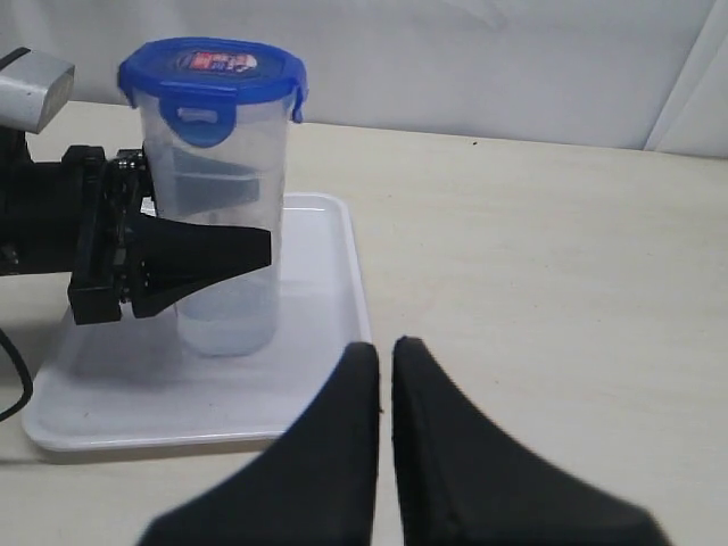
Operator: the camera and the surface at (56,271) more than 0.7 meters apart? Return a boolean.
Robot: false
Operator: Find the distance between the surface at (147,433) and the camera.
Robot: approx. 0.315 meters
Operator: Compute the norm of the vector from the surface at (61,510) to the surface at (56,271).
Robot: approx. 0.119 meters
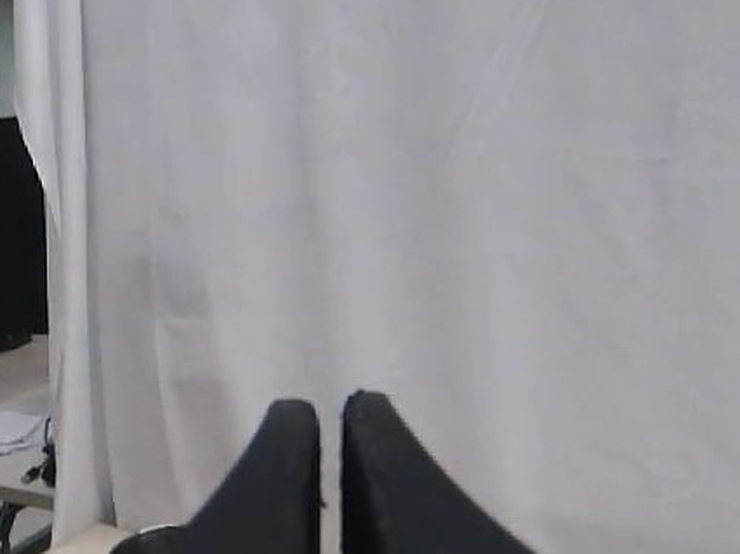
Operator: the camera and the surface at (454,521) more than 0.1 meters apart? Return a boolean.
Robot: false
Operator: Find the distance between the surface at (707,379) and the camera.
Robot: approx. 0.707 meters
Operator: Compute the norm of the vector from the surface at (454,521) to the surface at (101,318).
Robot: approx. 1.004 meters
